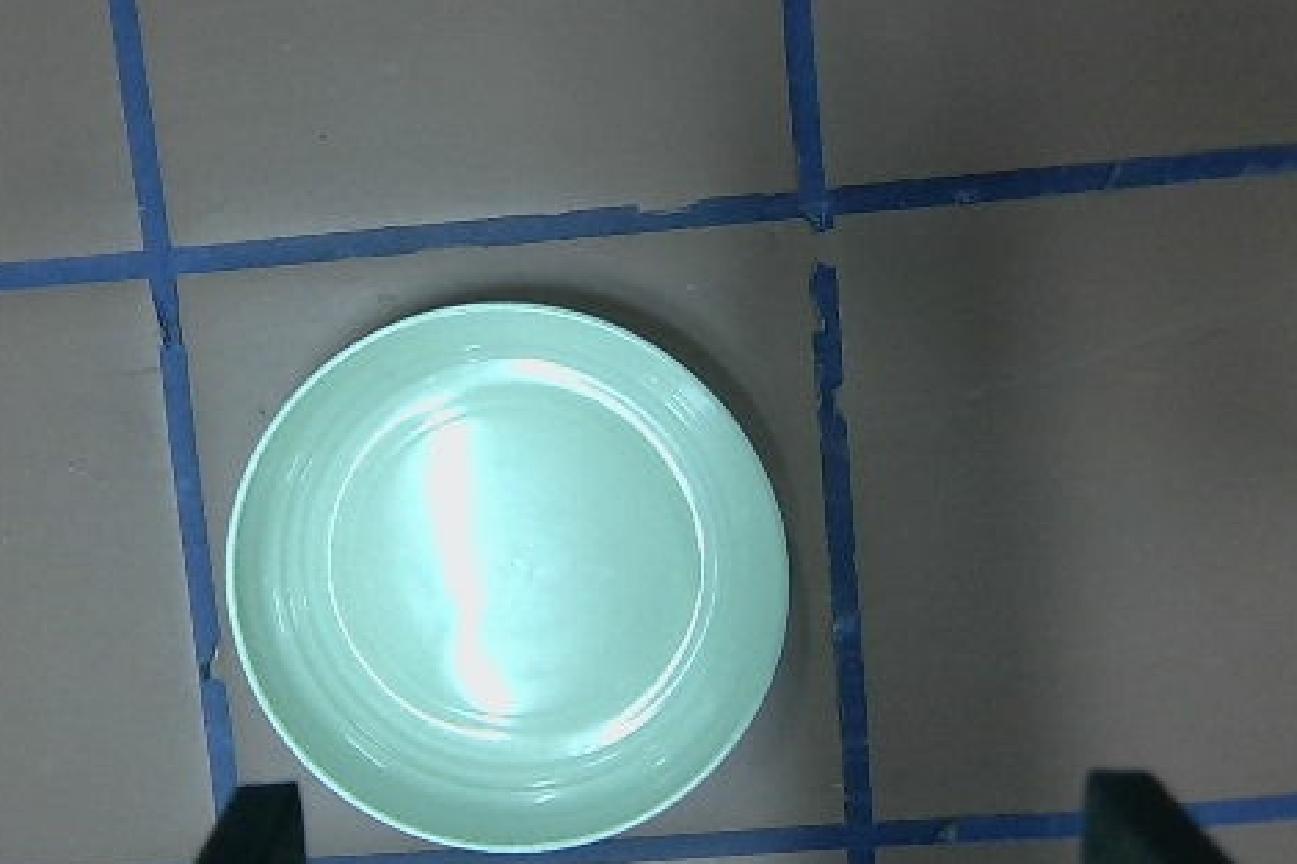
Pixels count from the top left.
The plate is roughly 20.8 cm across.
